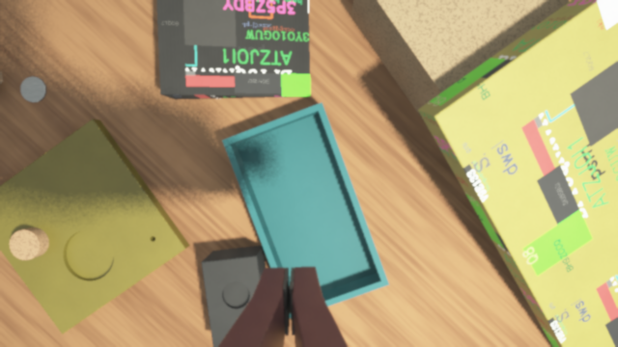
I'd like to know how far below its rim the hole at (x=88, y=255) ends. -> 0.4 cm
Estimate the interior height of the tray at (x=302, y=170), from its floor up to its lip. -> 1.9 cm
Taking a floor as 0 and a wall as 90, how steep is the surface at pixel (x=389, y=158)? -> 0 degrees
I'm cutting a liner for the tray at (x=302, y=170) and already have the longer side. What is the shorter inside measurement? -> 6.5 cm
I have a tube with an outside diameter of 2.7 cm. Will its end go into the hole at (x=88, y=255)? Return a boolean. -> true
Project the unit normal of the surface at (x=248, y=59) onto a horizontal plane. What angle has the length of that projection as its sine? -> 15 degrees
